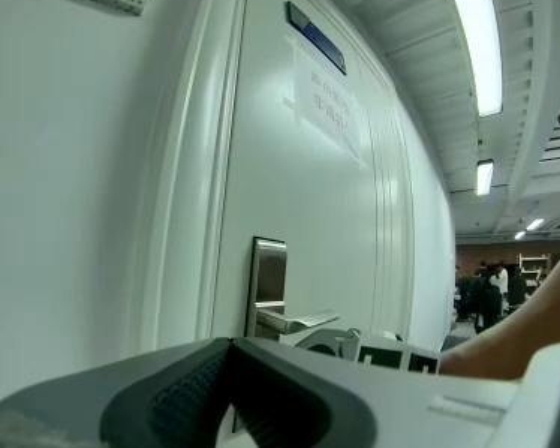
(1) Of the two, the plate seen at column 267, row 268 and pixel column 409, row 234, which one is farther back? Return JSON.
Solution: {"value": "pixel column 409, row 234"}
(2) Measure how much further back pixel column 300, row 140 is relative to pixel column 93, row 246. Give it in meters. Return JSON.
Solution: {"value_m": 0.277}
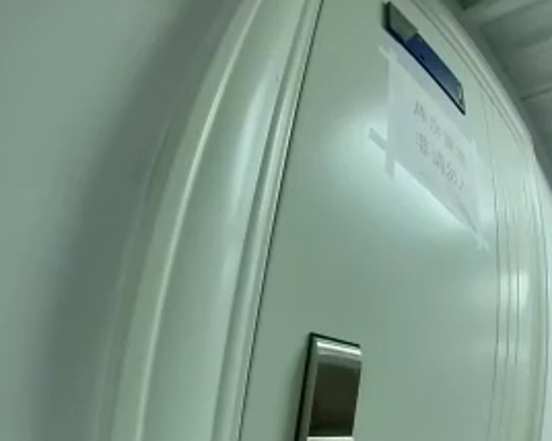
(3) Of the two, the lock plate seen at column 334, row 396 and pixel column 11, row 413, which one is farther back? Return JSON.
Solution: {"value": "lock plate seen at column 334, row 396"}
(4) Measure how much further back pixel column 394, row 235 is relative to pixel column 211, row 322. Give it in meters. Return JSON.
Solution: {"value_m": 0.171}
